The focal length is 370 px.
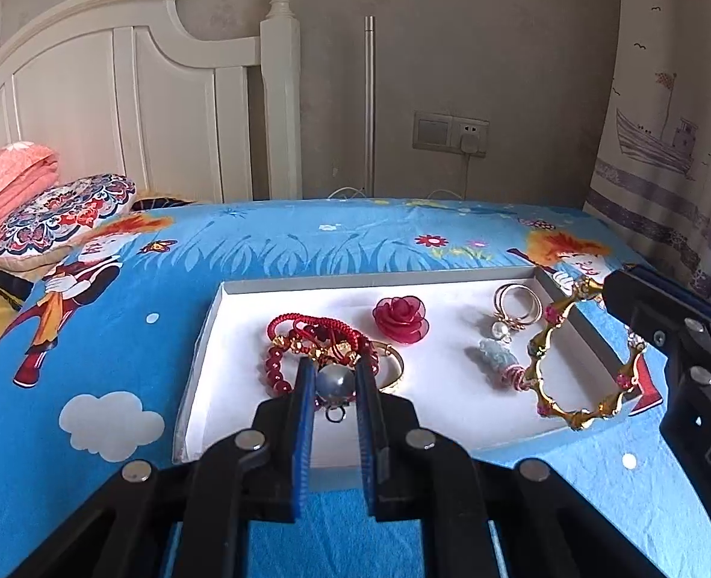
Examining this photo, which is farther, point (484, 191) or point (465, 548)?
point (484, 191)

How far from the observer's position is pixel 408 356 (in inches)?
10.66

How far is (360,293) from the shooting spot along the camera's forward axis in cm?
31.3

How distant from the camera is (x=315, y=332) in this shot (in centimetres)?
27.3

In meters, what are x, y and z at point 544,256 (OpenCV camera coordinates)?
(0.236, -0.039, 0.420)

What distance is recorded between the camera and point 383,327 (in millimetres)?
282

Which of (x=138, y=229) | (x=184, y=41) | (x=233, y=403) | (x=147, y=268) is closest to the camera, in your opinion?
(x=233, y=403)

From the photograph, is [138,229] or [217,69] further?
[217,69]

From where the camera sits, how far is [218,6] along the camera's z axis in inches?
26.18

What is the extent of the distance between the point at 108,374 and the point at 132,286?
12.7 centimetres

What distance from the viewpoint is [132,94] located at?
0.76 meters

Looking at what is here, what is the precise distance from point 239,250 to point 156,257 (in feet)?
0.33

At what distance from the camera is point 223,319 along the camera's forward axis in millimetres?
278

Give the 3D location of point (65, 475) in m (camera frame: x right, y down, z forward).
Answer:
(-0.182, 0.122, 0.160)

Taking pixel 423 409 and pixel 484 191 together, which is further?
pixel 484 191

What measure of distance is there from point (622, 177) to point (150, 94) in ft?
3.52

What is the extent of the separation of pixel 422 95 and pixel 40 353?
836 millimetres

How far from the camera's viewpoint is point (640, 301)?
10.5cm

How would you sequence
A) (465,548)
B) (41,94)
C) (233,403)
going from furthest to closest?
(41,94)
(233,403)
(465,548)

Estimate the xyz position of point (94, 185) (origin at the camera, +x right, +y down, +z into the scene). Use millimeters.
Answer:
(-575, -227, 649)

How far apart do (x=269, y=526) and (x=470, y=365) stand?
0.584 ft

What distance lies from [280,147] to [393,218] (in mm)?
435

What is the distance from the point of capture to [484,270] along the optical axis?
324 mm
